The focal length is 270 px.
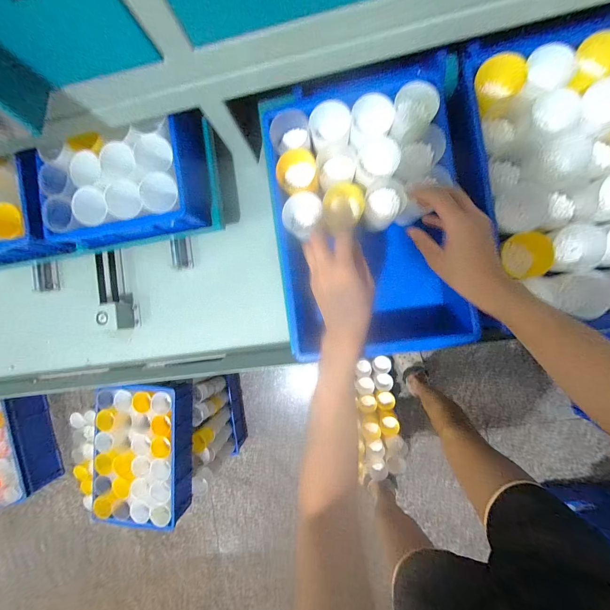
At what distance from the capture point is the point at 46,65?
13.43 inches

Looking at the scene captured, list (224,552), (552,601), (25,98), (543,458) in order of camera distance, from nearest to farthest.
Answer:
(25,98), (552,601), (543,458), (224,552)

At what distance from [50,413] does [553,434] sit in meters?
2.091

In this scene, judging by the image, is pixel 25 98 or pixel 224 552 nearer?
pixel 25 98

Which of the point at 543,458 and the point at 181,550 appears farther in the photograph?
the point at 181,550

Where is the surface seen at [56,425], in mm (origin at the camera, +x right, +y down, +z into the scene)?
(-1145, 553, 1220)

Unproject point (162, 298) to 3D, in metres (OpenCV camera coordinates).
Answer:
(-0.327, -0.016, 0.609)

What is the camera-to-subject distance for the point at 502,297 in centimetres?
29.8

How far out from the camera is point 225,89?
416 mm

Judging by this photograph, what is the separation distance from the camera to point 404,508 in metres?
1.062

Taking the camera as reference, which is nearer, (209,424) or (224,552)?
(209,424)

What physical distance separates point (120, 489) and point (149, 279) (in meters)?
0.641

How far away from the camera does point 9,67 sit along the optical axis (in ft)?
1.062

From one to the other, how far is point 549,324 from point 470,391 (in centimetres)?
89.9

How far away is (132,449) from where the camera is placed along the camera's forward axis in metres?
0.754

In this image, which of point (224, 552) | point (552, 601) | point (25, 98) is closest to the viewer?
point (25, 98)

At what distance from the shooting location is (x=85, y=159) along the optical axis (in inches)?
18.42

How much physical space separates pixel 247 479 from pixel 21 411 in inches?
38.89

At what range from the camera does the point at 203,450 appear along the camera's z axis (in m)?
0.868

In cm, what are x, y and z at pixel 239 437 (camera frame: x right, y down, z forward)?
(-26.5, 54.1, 108.0)

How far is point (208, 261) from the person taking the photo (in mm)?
618

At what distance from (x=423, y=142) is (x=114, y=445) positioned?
108.7 centimetres

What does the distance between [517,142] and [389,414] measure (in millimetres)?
814
